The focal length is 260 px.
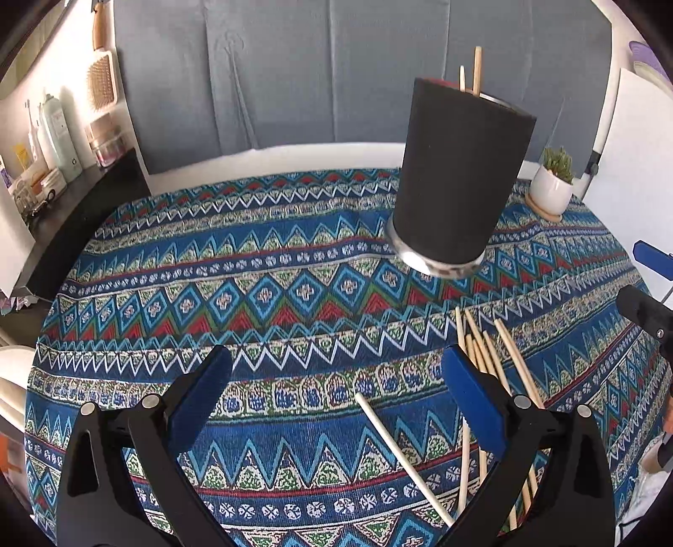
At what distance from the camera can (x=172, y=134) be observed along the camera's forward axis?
0.357 m

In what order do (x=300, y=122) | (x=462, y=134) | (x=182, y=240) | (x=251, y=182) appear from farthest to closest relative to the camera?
(x=300, y=122) → (x=251, y=182) → (x=182, y=240) → (x=462, y=134)

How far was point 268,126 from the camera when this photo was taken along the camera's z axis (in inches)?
15.28

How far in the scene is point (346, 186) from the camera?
32.8 cm

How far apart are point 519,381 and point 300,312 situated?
19.0cm

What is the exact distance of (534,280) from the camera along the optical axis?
0.229 m

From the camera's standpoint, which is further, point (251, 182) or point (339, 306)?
point (251, 182)

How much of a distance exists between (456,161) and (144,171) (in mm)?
547

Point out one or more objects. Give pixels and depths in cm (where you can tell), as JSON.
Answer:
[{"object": "white pot", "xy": [551, 189], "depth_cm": 28.8}, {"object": "black cylindrical cup", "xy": [457, 185], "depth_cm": 17.1}, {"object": "patterned tablecloth", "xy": [253, 295], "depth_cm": 21.3}, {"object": "white panel", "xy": [635, 147]}]

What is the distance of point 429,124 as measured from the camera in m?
0.157

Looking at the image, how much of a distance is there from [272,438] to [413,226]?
0.204 metres

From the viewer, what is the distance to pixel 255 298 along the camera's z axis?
211 millimetres

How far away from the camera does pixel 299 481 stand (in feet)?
0.392

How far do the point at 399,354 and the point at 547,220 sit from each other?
1.201 feet

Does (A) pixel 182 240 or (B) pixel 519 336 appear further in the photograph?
(A) pixel 182 240

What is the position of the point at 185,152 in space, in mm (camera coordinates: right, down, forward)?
(-283, -229, 392)

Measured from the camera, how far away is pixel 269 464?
126 mm

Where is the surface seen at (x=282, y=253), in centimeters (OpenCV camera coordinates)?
(-5.1, -2.0, 24.6)
